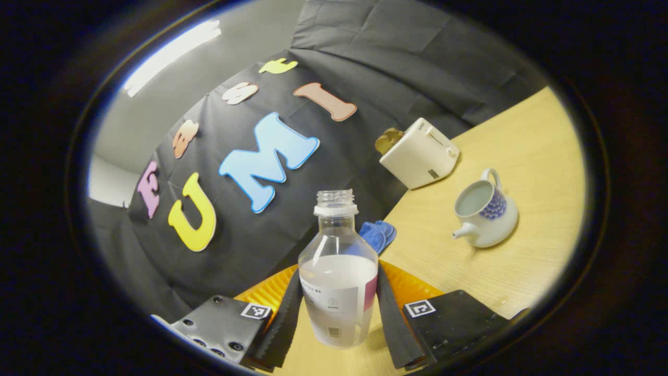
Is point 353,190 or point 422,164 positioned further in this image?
point 353,190

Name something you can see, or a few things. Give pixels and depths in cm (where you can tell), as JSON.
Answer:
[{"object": "toaster", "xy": [417, 151], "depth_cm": 37.9}, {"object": "clear water bottle", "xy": [338, 297]}, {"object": "white teapot", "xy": [485, 208]}]

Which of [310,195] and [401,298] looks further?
[310,195]

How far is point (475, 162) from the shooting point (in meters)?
0.295

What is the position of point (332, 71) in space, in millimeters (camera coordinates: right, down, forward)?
(-14, -773, 720)

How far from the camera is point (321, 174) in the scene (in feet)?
1.987

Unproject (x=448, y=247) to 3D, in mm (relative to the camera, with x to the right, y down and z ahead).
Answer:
(184, 106, 212)

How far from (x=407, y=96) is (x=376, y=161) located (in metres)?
0.428

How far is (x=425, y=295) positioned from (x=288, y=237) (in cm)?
55.1

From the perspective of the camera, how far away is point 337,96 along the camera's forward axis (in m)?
0.687

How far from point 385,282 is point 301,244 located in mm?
511

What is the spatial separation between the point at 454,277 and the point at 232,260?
716 mm

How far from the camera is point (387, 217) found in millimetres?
580

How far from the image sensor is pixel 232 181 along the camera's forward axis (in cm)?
58.4

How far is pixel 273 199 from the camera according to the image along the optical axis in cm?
58.0

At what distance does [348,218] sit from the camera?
0.114 m

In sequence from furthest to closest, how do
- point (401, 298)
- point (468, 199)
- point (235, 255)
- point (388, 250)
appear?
1. point (235, 255)
2. point (388, 250)
3. point (468, 199)
4. point (401, 298)

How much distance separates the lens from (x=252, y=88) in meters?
0.671
